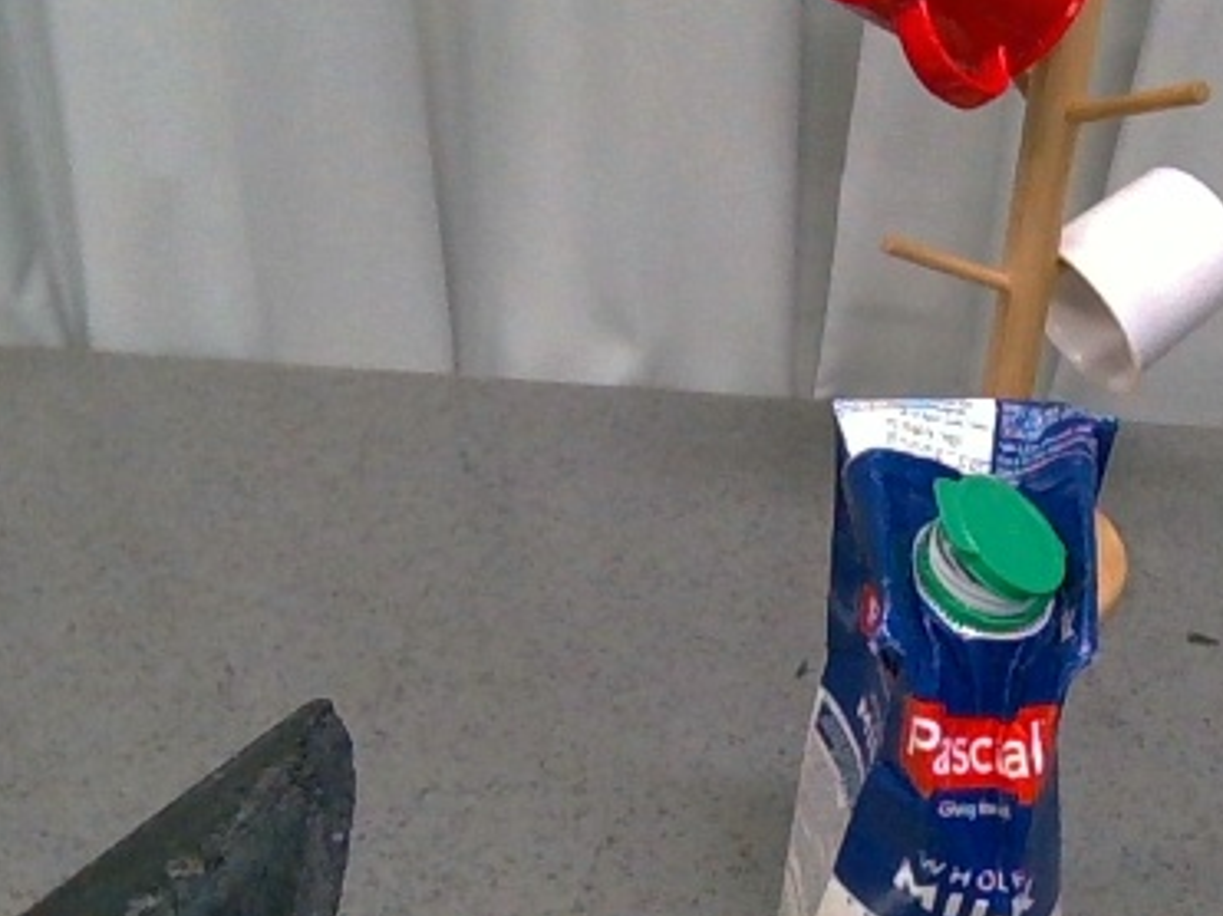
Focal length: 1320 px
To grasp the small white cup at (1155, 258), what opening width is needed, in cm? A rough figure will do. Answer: roughly 6 centimetres
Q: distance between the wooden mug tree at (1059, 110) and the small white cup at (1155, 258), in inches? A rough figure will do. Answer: About 3 inches, straight-line.
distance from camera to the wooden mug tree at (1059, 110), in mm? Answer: I'd estimate 474 millimetres.
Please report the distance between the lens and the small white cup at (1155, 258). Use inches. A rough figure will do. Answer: 20 inches.
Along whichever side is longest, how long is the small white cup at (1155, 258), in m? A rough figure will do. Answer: About 0.09 metres.
